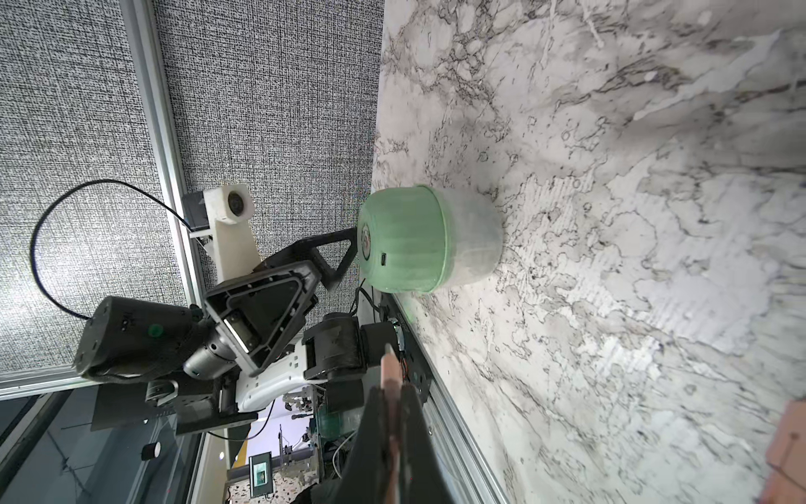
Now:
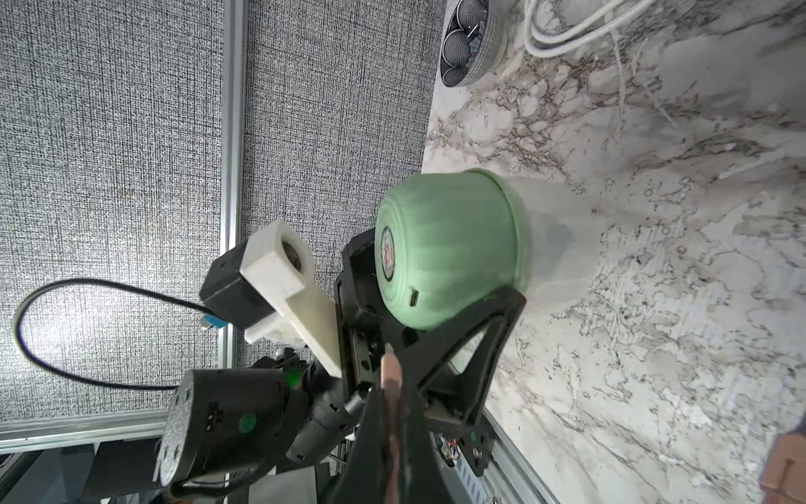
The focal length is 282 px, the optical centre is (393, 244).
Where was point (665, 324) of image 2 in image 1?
[564, 287]
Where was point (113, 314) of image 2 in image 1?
[69, 273]
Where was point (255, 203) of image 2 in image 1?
[195, 149]
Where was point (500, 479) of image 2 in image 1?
[435, 413]
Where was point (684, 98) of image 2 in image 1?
[614, 5]
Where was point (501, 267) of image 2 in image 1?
moved
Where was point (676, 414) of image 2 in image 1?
[563, 376]
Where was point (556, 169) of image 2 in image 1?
[487, 103]
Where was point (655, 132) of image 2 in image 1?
[580, 55]
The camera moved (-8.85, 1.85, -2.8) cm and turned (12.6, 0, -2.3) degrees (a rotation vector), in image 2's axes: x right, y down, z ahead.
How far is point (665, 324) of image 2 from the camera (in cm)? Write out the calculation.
In image 1: (564, 287)
Lens distortion: small
Corrected for the turn = (564, 287) rotated by (-12.6, 0, 2.3) degrees = (572, 361)
Shift in x = 572 − 665 = -93 px
Pixels from centre = 572 − 393 = 179 px
Depth = (focal length × move right − pixels from centre × move ahead) ÷ shift = (282 × (-8.85) − 179 × (-2.8)) ÷ (-93) = (-2495.7 − (-501.2)) ÷ (-93) = -1994.5 ÷ (-93) = 21.4 cm
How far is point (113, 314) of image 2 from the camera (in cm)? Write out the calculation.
In image 1: (69, 273)
Lens distortion: small
Corrected for the turn = (69, 273) rotated by (-12.6, 0, 2.3) degrees = (53, 324)
Shift in x = 53 − 113 = -60 px
Pixels from centre = 53 − 393 = -340 px
Depth = (focal length × move right − pixels from centre × move ahead) ÷ shift = (282 × (-8.85) − (-340) × (-2.8)) ÷ (-60) = (-2495.7 − 952) ÷ (-60) = -3447.7 ÷ (-60) = 57.5 cm
